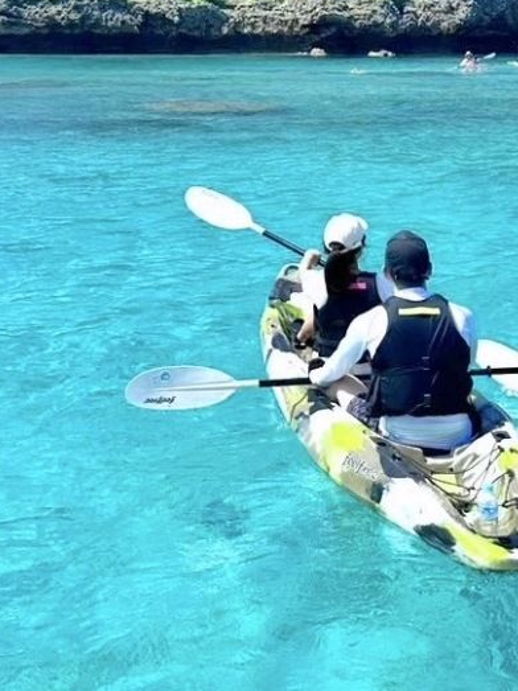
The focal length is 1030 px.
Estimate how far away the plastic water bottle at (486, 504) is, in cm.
490.6
